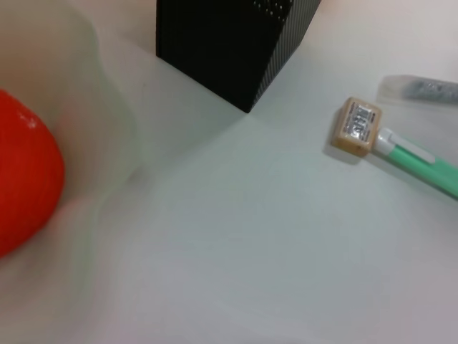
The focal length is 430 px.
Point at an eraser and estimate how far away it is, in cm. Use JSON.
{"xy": [357, 127], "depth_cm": 26.8}
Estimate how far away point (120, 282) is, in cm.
22.2
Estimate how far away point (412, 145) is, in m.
0.268
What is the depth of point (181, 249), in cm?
23.3
